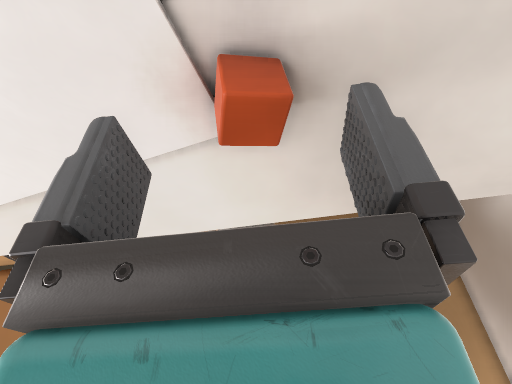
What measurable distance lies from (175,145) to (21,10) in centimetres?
9.8

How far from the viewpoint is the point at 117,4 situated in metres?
0.127

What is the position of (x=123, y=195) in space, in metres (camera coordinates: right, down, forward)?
(-0.055, 0.001, 0.118)

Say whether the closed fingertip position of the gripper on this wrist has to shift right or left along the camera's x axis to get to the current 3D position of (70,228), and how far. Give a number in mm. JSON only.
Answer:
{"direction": "left", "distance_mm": 48}

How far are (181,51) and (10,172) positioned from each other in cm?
16.5

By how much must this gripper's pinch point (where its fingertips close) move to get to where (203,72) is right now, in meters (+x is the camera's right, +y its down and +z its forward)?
(-0.021, -0.041, 0.031)

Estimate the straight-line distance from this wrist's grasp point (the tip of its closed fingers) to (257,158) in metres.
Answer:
0.088

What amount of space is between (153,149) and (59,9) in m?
0.089

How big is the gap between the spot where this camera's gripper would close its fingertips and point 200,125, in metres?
0.064

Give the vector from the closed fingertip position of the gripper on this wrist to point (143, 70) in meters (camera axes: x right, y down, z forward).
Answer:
(-0.051, -0.039, 0.024)

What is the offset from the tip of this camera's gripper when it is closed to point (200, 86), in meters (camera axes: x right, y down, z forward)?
(-0.023, -0.034, 0.033)

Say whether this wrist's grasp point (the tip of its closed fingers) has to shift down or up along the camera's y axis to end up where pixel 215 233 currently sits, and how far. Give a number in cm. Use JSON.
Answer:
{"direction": "down", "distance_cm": 3.6}

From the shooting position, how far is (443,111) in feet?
0.612

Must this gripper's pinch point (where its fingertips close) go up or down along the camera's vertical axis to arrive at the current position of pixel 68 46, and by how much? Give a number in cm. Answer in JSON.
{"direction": "up", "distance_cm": 4.6}

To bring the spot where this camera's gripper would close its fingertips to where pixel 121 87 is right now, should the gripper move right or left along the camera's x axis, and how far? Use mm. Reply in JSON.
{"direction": "left", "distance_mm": 66}

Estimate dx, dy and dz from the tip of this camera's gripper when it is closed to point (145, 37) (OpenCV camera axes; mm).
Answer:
(-45, -50, 11)

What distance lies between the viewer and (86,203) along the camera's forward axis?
0.095 m

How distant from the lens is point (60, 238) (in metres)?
0.086

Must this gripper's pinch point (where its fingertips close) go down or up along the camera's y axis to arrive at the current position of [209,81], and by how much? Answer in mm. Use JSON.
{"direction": "up", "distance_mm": 38}

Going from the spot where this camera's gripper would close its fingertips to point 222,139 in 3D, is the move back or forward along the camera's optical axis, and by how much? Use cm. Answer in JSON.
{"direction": "forward", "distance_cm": 2.1}
